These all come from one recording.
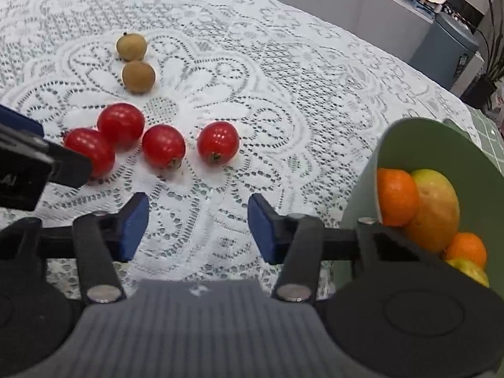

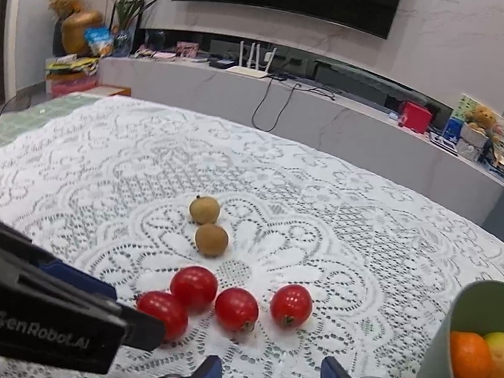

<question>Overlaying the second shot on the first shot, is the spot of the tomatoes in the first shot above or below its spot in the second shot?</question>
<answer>Above.</answer>
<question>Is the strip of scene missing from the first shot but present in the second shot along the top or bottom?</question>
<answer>Top.</answer>
